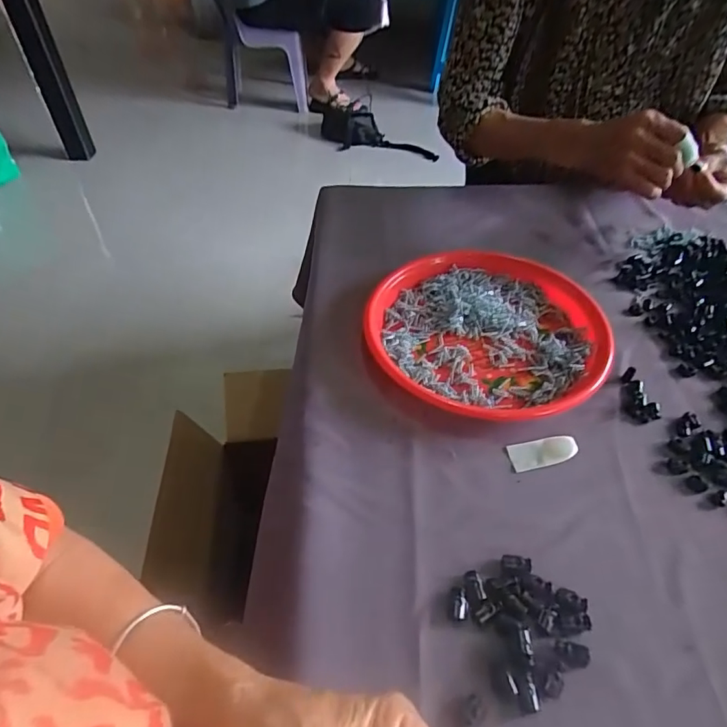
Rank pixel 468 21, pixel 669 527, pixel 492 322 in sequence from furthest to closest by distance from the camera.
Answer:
pixel 468 21 → pixel 492 322 → pixel 669 527

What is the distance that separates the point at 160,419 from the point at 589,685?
1193 millimetres

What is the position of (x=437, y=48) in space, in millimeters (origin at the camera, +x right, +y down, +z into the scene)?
(272, -1164, 1854)

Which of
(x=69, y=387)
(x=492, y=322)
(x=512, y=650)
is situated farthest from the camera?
(x=69, y=387)

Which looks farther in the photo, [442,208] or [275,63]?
[275,63]

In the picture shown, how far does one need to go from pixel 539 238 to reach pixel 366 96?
1.626 meters

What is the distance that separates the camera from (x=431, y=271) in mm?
579

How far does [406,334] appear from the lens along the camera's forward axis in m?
0.522

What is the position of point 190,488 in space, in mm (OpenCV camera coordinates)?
(-266, 192, 774)

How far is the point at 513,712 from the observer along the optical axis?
0.305 metres

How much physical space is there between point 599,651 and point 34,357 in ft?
4.578

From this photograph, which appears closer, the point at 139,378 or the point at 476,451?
the point at 476,451

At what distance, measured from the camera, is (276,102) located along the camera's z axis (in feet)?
7.966

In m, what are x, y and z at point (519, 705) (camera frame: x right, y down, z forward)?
(0.096, 0.209, 0.307)

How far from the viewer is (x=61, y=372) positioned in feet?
4.178

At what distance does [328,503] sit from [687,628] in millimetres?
262

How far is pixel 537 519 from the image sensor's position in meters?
0.388

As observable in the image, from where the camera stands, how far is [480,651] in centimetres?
32.8

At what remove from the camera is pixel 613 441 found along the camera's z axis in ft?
1.434

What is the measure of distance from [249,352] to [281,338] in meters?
0.100

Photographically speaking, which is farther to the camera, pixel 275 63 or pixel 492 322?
pixel 275 63

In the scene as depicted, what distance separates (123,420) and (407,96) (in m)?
1.720

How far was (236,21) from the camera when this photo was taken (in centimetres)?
201.0
